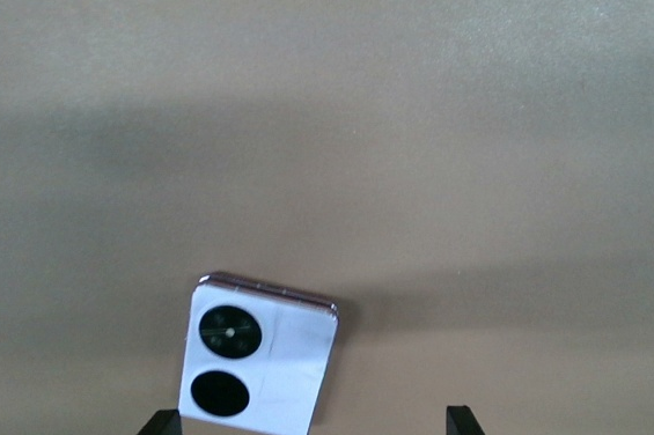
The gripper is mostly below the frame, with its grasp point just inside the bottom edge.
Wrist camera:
Operator: How would the gripper need to translate, in its own coordinates, for its tips to touch the phone? Give it in inches.
Robot: left 1.2 in / up 0.4 in / forward 2.4 in
